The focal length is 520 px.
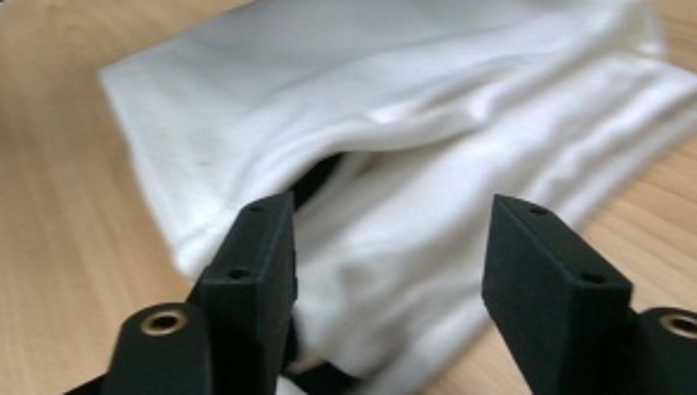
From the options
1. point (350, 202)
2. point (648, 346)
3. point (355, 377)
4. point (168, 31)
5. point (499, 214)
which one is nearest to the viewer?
point (648, 346)

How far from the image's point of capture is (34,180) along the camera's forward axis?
0.772 feet

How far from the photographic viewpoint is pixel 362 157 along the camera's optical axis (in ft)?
0.533

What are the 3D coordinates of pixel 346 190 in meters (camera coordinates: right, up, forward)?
(-0.001, 0.002, 0.161)

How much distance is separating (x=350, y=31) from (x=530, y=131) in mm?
88

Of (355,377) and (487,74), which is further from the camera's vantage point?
(487,74)

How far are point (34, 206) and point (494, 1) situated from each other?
215mm

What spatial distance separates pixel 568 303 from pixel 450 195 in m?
0.085

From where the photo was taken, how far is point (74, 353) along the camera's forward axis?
16.4 cm

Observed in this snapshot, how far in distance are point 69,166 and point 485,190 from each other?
0.625 feet

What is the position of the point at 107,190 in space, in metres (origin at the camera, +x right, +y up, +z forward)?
(-0.104, 0.003, 0.220)

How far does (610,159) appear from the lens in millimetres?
174

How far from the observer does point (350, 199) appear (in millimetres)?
159

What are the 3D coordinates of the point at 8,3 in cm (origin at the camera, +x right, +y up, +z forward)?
(-28.3, 16.1, 42.2)

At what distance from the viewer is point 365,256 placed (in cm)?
14.0

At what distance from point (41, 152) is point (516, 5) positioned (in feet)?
0.756

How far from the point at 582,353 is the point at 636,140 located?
0.435 feet

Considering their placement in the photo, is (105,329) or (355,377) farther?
(105,329)

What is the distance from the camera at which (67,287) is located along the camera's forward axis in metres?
0.185

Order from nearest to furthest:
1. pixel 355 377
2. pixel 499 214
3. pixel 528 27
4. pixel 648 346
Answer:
pixel 648 346 < pixel 499 214 < pixel 355 377 < pixel 528 27

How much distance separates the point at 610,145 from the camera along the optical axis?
0.175 metres

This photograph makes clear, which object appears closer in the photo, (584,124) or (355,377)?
(355,377)

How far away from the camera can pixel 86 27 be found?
350 mm
